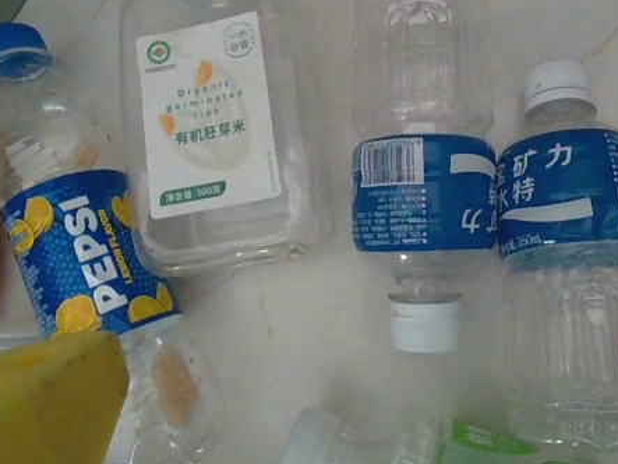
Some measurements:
Prompt: If we want the Pepsi bottle seen at 77,249 and the square white-labelled bottle seen at 209,109 less likely to touch, which way should the square white-labelled bottle seen at 209,109 be nudged sideways in the picture, right or left?
Response: right

Prompt: Suppose the square white-labelled bottle seen at 209,109 is moved to where the Pepsi bottle seen at 77,249 now sits. Which way does it go in the image, right or left?
Response: left

